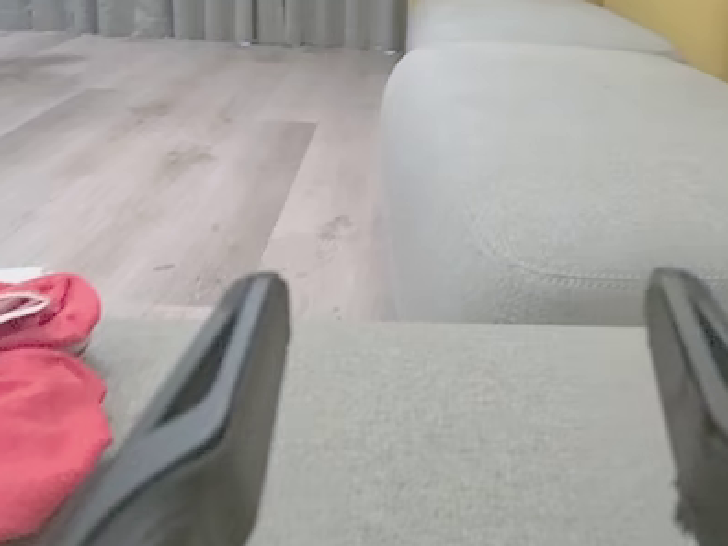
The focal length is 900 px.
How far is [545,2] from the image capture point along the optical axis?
2355 mm

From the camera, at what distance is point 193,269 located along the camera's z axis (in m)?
1.52

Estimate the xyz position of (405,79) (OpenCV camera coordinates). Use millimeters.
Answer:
(67, -311, 1433)

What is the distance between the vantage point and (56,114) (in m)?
2.42

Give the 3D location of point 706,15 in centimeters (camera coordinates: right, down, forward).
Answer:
(71.5, -53.9, 179.1)

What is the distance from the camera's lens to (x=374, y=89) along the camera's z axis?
9.636 feet

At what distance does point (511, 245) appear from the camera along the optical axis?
713 mm

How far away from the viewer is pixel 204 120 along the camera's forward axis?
245.7 cm

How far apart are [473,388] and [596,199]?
15.47 inches

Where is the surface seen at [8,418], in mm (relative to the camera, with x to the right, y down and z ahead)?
(-120, 49, 321)

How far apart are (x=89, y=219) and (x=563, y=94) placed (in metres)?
0.97

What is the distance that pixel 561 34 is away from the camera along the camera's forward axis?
1.89 m

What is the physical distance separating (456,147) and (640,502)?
666 mm

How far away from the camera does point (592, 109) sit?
1065mm

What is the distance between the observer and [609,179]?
0.80 meters

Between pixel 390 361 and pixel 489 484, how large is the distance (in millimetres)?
114
